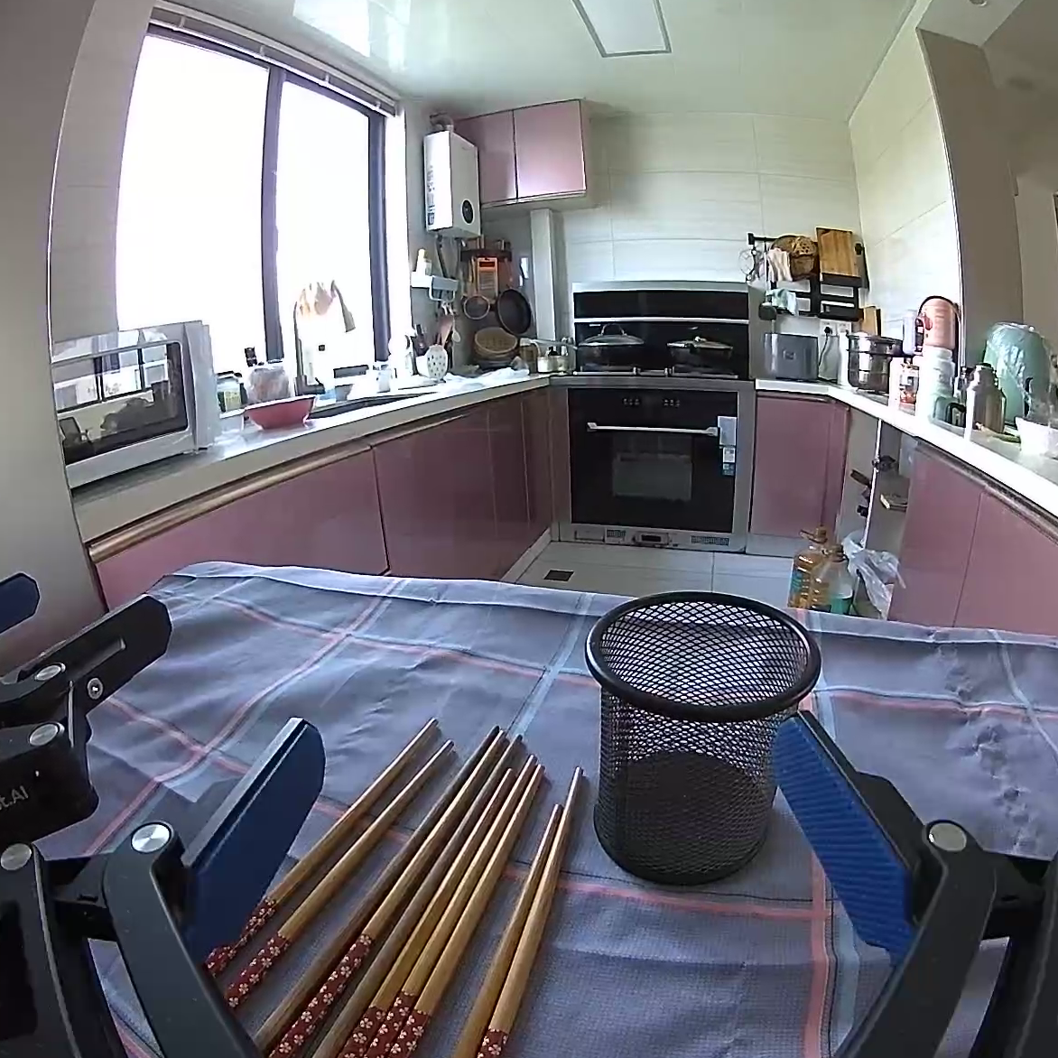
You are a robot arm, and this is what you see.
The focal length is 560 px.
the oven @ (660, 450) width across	0.811 meters.
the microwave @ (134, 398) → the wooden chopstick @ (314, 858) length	0.892 meters.
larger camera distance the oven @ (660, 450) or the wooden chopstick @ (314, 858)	The oven.
